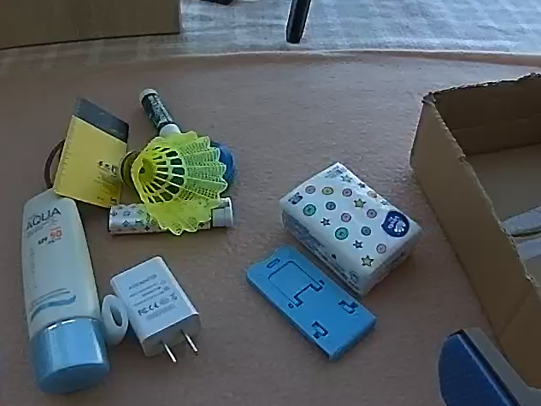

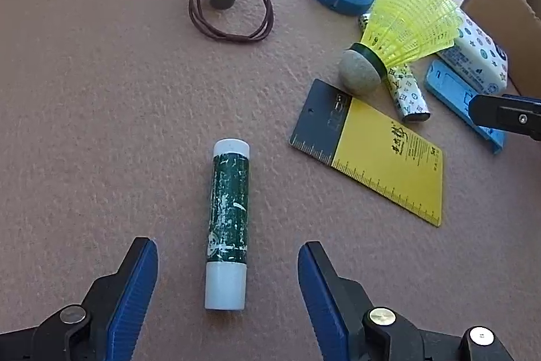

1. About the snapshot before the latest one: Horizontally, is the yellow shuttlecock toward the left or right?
left
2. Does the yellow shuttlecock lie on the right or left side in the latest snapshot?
right
